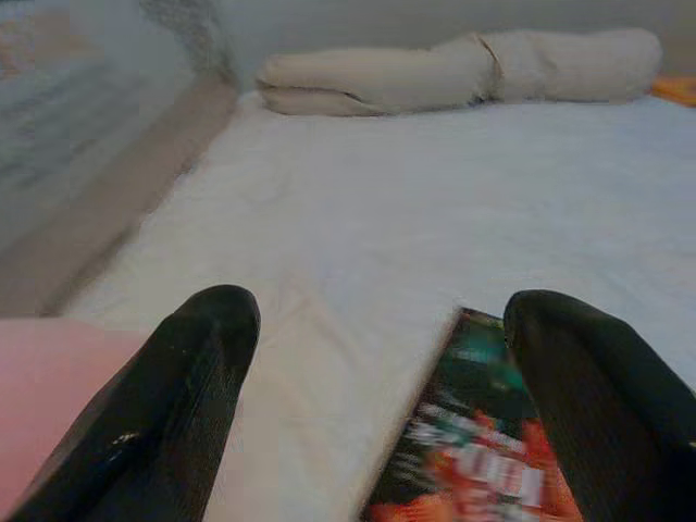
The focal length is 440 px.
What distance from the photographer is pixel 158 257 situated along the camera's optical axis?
0.511 m

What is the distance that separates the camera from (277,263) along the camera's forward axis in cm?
49.1

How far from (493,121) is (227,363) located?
86.9cm

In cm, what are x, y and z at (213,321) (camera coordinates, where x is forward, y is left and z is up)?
(7.9, 2.5, -1.1)

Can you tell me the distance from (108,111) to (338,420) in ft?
1.739

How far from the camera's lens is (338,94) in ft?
2.935

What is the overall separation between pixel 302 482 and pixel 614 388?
25.6cm

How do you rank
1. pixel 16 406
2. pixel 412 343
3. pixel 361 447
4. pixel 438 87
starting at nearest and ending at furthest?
pixel 16 406, pixel 361 447, pixel 412 343, pixel 438 87

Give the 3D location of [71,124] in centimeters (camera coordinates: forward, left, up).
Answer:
(52.4, 33.2, 16.2)

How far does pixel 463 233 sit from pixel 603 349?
0.471 m

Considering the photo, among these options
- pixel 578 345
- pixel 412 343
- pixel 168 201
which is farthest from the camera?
pixel 168 201

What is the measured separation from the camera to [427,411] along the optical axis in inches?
12.31

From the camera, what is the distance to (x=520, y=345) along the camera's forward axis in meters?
0.098

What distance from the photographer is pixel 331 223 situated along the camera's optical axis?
0.559 meters

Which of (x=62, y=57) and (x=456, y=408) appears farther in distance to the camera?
(x=62, y=57)

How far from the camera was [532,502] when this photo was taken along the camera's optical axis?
0.849 ft

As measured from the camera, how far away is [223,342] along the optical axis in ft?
0.261

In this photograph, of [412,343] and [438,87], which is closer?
[412,343]

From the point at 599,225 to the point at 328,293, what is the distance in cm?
34.0

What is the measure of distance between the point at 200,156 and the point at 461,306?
56.4cm

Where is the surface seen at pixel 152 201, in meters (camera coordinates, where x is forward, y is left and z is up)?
(0.624, 0.279, 0.084)

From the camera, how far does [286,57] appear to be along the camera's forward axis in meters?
0.928

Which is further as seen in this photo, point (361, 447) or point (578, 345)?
point (361, 447)
